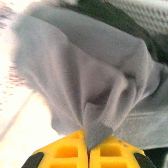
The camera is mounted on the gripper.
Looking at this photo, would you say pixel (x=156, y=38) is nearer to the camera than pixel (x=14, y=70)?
yes
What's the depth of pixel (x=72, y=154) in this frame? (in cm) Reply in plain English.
That's 7.2 centimetres.
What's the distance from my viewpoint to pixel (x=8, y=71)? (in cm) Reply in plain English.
Somewhere near 38.3 centimetres.
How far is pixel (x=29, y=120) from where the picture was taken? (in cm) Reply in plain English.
The camera is 42.6 centimetres from pixel (x=29, y=120).
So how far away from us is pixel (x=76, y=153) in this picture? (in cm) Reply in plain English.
The depth is 7.1 centimetres.
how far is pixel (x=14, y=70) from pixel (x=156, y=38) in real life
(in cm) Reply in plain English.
Just about 36.4 centimetres.
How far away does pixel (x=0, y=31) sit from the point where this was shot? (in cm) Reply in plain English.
32.0 centimetres from the camera.
